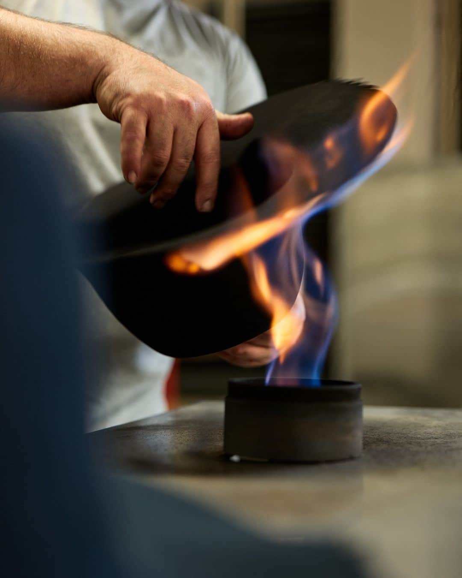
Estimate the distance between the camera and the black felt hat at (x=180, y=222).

925 mm.

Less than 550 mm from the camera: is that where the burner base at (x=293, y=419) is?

No.

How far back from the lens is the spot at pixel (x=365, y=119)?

911 mm.

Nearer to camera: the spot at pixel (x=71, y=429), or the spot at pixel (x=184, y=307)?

The spot at pixel (x=71, y=429).

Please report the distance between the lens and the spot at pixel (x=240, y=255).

877 mm.

